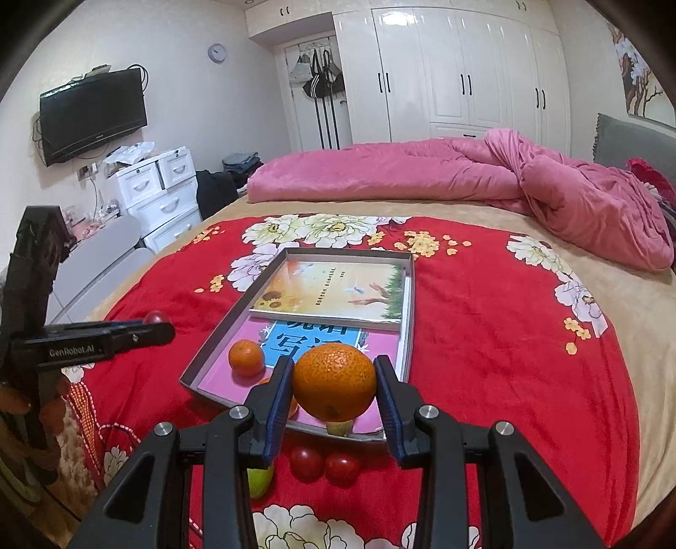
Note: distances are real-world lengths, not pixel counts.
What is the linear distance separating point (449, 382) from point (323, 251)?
0.297 metres

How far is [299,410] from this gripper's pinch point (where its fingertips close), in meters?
0.133

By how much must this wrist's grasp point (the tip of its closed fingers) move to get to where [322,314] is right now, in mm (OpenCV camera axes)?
(-17, -12, 199)

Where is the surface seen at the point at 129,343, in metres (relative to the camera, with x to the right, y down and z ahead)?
(-0.142, 0.034, 0.136)

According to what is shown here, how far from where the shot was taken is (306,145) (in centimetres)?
308.1

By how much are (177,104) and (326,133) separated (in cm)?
201.4

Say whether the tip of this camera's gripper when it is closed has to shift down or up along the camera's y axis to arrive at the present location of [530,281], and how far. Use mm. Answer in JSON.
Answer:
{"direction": "up", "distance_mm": 58}

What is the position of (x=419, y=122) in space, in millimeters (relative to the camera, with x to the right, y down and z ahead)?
(828, -1695, 2025)

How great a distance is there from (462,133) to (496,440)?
2771 mm

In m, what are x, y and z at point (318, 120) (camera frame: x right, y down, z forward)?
(-0.211, -2.274, 2.802)

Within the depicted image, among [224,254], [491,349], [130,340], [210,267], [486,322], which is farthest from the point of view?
[224,254]

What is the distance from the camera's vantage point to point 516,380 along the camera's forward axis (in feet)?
0.705

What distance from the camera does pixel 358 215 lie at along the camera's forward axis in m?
0.639

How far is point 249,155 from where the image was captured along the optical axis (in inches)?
79.94

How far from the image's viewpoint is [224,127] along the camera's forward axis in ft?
6.363

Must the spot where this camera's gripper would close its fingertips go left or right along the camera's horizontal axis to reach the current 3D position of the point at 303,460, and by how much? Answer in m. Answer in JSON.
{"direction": "left", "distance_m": 0.027}

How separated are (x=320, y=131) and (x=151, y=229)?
8.616ft

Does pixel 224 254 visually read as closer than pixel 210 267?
No

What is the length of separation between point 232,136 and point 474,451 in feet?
9.118

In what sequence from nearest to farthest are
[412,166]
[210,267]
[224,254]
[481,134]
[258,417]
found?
1. [258,417]
2. [210,267]
3. [224,254]
4. [412,166]
5. [481,134]

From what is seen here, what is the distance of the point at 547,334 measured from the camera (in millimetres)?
240

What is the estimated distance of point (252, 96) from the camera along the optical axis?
2.160 m

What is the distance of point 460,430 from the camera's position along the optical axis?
0.204 ft

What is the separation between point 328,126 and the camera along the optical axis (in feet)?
9.282

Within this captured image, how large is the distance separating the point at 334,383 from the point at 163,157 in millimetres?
1667

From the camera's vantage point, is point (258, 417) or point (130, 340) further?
point (130, 340)

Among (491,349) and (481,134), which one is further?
(481,134)
